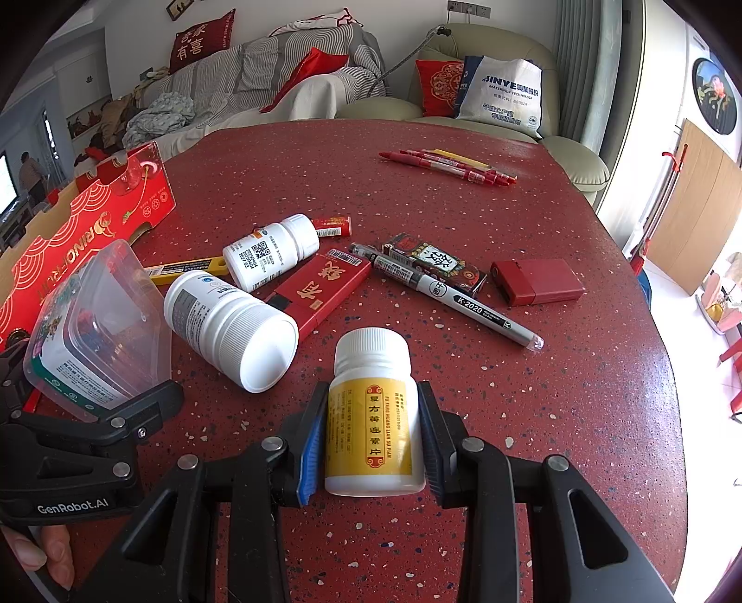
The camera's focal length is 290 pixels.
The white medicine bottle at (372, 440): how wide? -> Something like 32 millimetres.
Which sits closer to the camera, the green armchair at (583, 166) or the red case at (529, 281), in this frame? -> Going with the red case.
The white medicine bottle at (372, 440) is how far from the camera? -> Estimated at 84 millimetres.
